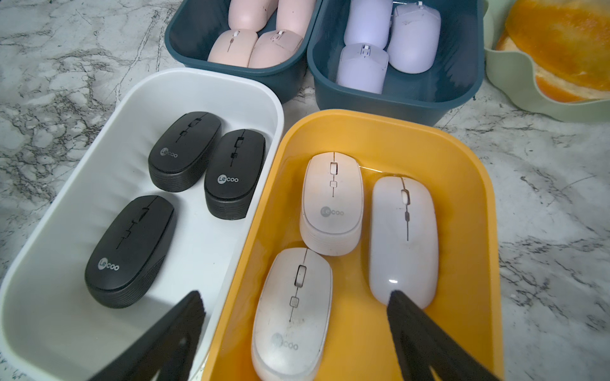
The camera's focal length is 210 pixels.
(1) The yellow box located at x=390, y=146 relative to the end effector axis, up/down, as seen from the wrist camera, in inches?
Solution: up 1.1 inches
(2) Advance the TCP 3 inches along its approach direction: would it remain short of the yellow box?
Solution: yes
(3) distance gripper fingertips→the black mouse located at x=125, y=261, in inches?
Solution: 7.0 inches
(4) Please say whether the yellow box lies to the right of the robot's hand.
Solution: yes
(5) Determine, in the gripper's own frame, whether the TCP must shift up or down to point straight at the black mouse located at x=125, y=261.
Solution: down
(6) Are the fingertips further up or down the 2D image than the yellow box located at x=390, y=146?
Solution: down
